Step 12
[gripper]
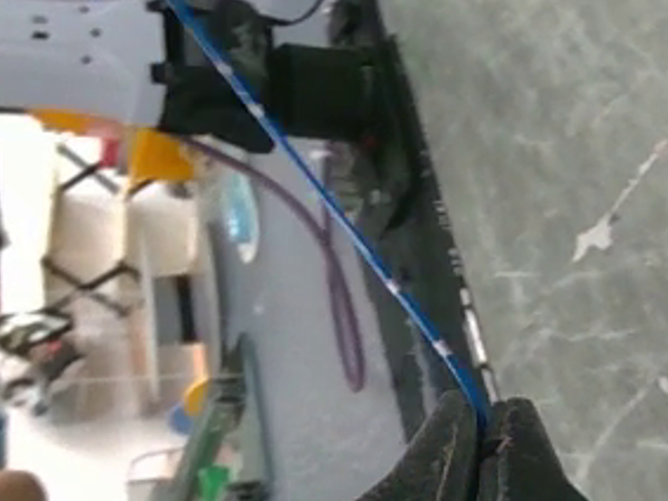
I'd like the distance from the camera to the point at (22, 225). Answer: 128.6 inches
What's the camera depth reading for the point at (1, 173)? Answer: 132.8 inches
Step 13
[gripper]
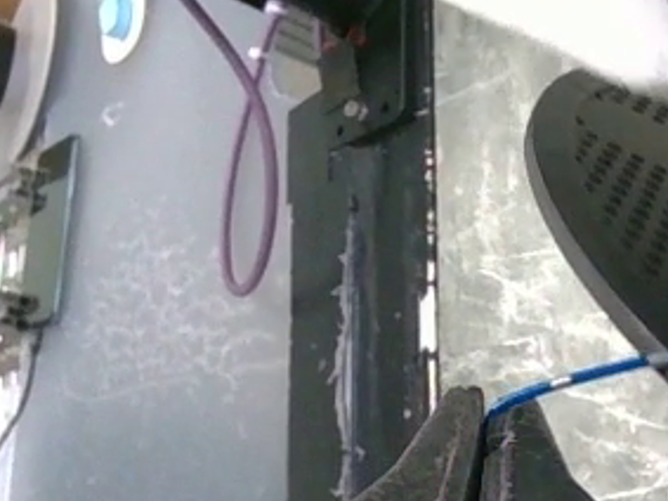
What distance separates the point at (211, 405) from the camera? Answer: 26.5 inches
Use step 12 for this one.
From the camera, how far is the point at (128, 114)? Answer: 25.9 inches
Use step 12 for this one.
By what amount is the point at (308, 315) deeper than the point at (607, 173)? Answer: 16.2 inches
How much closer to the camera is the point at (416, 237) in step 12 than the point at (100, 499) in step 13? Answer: 4.3 inches
